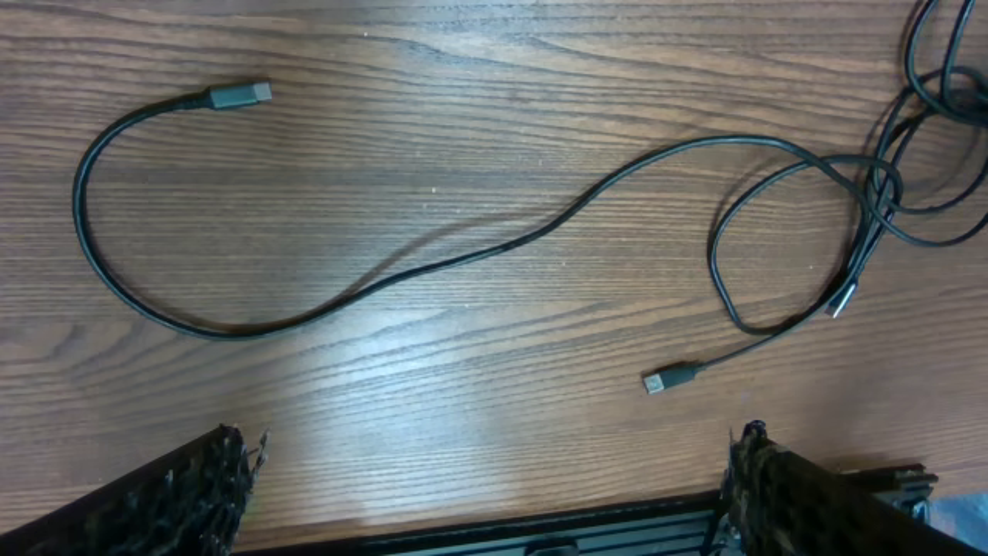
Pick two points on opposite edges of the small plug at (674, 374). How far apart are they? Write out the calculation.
Actual span ≈ 4.7 cm
Opposite edges: (646, 385), (703, 364)
Span in pixels = sqrt((703 - 646)^2 + (385 - 364)^2) = 61 px
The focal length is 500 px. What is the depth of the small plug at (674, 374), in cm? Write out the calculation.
Depth = focal length * actual span / span in pixels = 500 * 4.7 / 61 = 38.5 cm
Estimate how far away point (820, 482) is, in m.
0.07
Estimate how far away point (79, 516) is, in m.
0.06
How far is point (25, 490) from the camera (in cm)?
32.5
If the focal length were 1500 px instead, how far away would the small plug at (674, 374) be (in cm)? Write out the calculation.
Depth = focal length * actual span / span in pixels = 1500 * 4.7 / 61 = 115.6 cm
